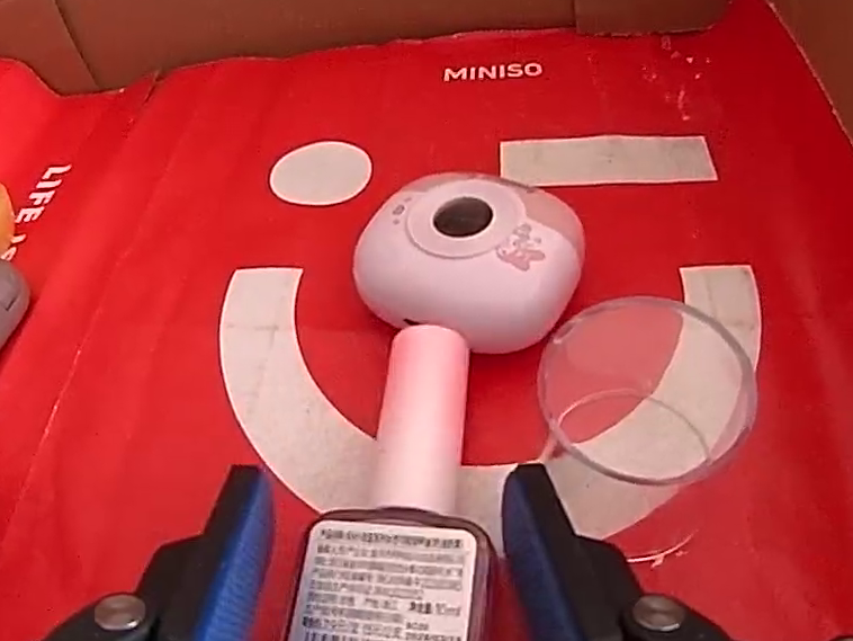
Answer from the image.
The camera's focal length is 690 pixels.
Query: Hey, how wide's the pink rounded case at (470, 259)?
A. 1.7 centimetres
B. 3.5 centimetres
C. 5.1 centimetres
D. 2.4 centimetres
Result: C.
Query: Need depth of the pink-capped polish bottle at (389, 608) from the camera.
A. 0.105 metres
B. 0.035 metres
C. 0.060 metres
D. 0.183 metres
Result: A.
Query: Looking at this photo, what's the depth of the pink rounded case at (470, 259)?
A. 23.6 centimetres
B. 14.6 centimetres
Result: B.
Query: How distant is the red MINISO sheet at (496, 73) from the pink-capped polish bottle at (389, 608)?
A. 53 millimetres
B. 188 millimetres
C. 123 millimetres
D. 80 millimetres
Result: B.
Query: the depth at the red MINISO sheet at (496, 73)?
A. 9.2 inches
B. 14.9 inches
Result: A.
